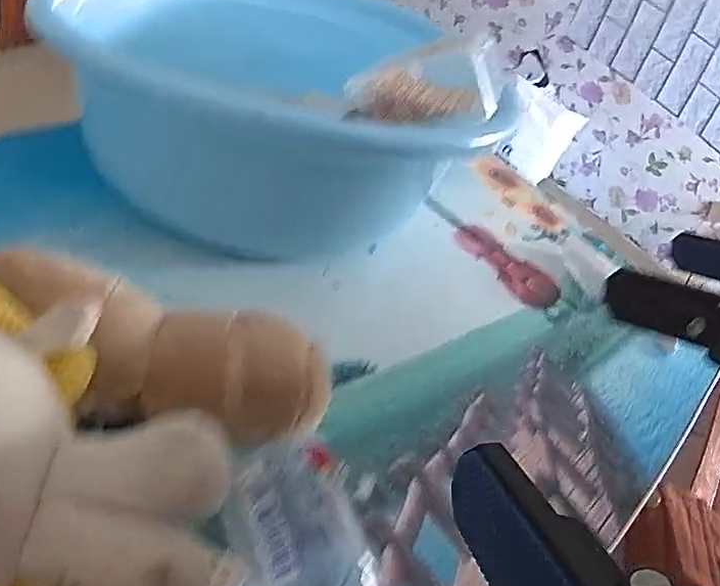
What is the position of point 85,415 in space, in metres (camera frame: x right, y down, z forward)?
(-0.083, 0.039, 0.178)

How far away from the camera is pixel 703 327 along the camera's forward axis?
17.8cm

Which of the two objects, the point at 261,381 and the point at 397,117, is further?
the point at 397,117

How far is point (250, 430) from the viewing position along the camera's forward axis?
0.595 feet

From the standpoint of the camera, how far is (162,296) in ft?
0.84

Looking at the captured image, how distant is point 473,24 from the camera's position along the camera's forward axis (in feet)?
5.42

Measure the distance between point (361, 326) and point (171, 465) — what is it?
0.543ft

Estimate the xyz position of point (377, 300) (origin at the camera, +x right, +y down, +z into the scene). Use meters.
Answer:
(0.008, 0.003, 0.302)

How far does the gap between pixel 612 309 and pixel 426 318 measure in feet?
0.38

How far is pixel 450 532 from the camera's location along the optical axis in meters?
0.22

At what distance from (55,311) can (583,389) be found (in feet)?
0.83

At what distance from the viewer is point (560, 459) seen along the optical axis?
26.2 cm

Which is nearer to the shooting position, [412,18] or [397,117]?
[397,117]

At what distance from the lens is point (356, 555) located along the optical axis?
0.16 m

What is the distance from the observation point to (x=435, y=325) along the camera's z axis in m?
0.30

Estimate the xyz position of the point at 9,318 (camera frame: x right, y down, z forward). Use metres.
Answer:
(-0.091, 0.007, 0.147)

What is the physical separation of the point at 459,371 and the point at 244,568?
15.0cm

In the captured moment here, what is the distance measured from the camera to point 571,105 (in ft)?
5.19

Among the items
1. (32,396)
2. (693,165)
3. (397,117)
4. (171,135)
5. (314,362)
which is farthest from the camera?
(693,165)

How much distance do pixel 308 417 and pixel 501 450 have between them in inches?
3.54

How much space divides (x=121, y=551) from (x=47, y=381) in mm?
50

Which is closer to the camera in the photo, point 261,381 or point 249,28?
point 261,381

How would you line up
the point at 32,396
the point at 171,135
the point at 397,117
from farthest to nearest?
the point at 397,117
the point at 171,135
the point at 32,396
